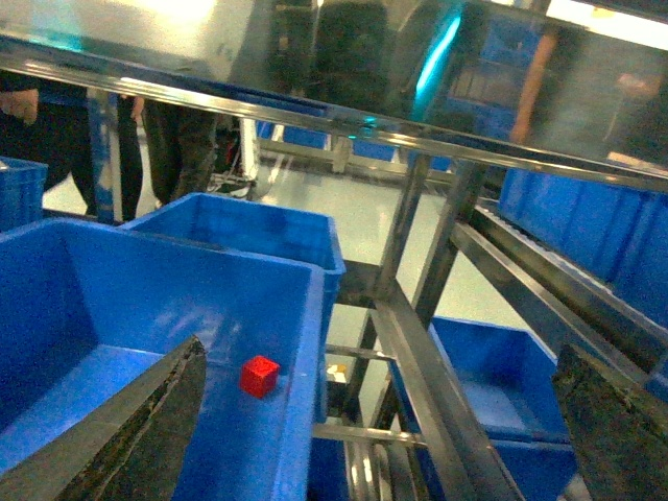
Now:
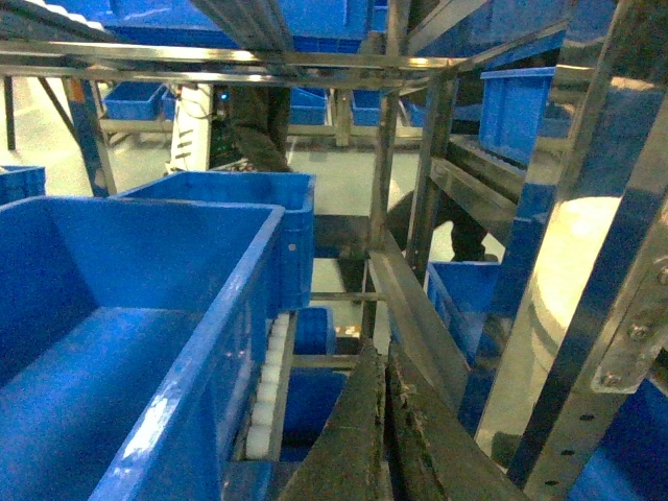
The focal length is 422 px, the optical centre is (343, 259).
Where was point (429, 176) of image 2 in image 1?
[449, 238]
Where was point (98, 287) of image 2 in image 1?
[102, 323]
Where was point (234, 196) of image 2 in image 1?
[245, 227]
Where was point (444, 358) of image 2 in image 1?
[468, 450]
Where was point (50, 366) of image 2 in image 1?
[44, 420]
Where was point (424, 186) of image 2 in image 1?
[442, 246]
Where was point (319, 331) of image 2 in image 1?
hidden
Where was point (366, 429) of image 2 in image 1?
on the gripper
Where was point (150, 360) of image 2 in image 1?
hidden
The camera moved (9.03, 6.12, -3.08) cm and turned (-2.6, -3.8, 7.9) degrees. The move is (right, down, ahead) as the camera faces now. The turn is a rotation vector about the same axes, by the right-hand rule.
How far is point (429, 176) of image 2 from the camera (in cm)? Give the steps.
In image 1: (449, 238)
Lens distortion: small
Corrected for the turn = (449, 238) rotated by (2.6, 3.8, -7.9) degrees = (474, 202)
Parallax in x = 474 - 429 = 45 px
Pixels from centre = 474 - 343 = 131 px
Depth = (focal length · move right - pixels from centre · move ahead) / parallax = (422 · 9.03 - 131 · (-3.08)) / 45 = (3810.66 - (-403.48)) / 45 = 4214.14 / 45 = 93.6 cm
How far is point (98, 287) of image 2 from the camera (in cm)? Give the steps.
In image 1: (102, 323)
Lens distortion: small
Corrected for the turn = (102, 323) rotated by (2.6, 3.8, -7.9) degrees = (149, 331)
Parallax in x = 149 - 98 = 51 px
Pixels from centre = 149 - 343 = -194 px
Depth = (focal length · move right - pixels from centre · move ahead) / parallax = (422 · 9.03 - (-194) · (-3.08)) / 51 = (3810.66 - 597.52) / 51 = 3213.14 / 51 = 63.0 cm
